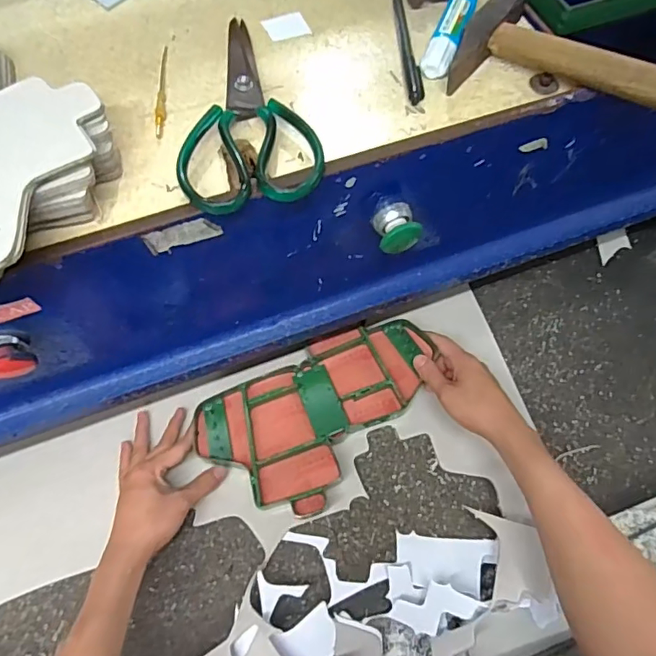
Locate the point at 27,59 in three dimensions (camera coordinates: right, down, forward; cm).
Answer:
(-25.9, -23.2, 45.1)

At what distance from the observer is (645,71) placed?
376mm

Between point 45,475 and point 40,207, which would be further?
point 45,475

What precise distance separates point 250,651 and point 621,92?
58.8 centimetres

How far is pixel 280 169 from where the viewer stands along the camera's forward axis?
39.1 cm

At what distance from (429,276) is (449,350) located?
0.306 ft

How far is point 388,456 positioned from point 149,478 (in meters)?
0.26

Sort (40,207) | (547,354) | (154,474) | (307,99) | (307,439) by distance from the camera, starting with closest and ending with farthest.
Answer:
(40,207)
(307,99)
(154,474)
(307,439)
(547,354)

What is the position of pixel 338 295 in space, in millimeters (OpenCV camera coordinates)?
(11, -34, 542)

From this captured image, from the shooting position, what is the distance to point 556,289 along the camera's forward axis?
69.8 centimetres

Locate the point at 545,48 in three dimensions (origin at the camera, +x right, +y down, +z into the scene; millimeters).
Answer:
(171, -220, 407)

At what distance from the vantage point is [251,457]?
0.57 metres

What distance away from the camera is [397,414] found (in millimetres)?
605

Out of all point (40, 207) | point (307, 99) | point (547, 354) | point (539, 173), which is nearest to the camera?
point (40, 207)

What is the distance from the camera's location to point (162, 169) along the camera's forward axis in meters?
0.39

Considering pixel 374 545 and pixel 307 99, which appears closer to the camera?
pixel 307 99

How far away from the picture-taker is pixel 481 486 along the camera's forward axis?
59.8 centimetres

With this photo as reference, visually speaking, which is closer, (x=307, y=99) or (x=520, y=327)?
(x=307, y=99)

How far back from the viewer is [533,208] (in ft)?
1.77

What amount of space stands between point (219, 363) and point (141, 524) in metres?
0.17

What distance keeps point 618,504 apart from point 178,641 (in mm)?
500

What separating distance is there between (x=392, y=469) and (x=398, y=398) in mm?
83

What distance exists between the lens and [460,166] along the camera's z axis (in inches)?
16.73
